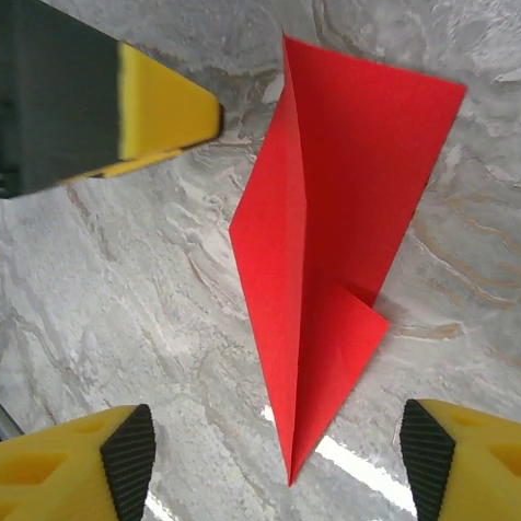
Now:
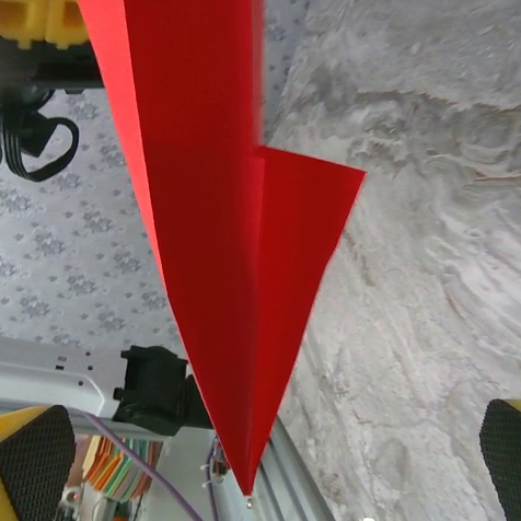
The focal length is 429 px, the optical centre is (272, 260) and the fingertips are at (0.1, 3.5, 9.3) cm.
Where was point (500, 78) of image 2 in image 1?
[227, 42]
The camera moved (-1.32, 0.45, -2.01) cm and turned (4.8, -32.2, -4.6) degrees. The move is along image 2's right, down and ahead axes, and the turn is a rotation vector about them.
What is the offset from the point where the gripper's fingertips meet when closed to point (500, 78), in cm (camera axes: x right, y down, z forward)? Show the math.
Match in image 1: (227, 42)
Lens distortion: small
Corrected for the turn = (227, 42) rotated by (-4.8, 32.2, 4.6) degrees = (499, 71)
Disparity in y = 71 − 78 = -7 px, too small to triangulate
Estimated depth ≈ 26.3 cm
Right of the camera ≈ 14.2 cm
Down from the camera ≈ -11.4 cm
Offset = (right, down, depth) − fingertips = (14.2, -11.4, 26.3) − (0.1, 3.5, 9.3) = (14.1, -14.9, 17.0) cm
Would closing now pinch that exact spot? no
